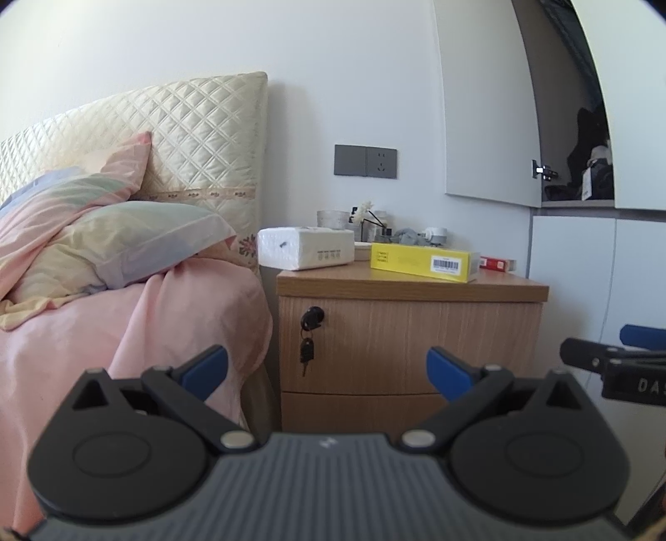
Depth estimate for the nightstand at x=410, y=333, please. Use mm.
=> 399
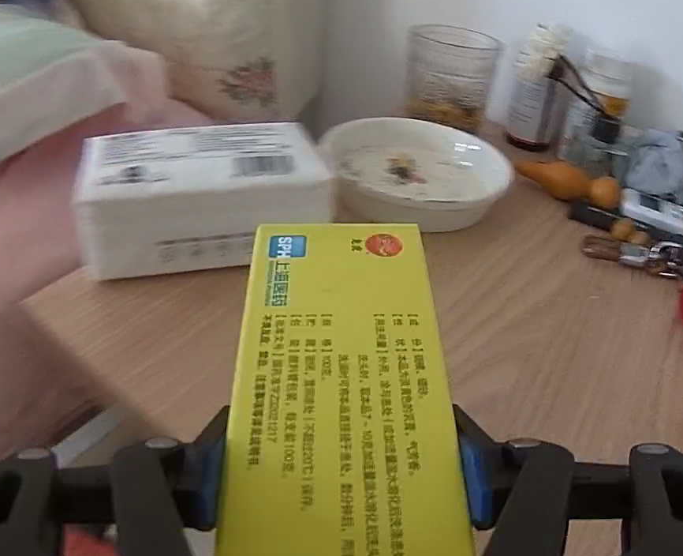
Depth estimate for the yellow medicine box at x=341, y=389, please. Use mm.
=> 120
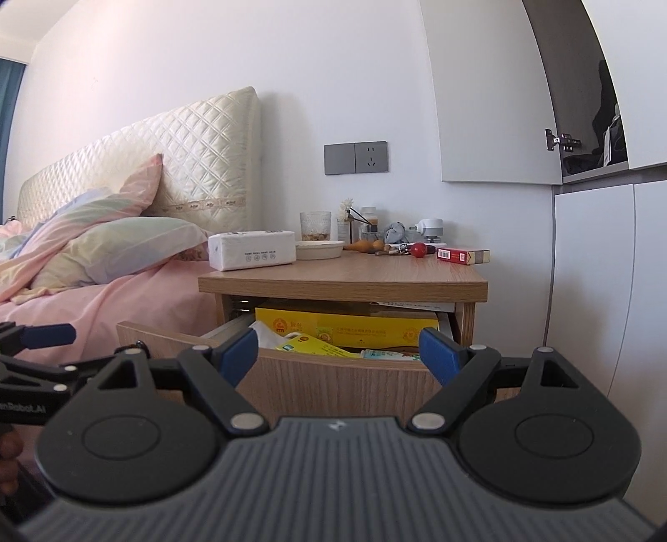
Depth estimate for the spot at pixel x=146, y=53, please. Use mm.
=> 918
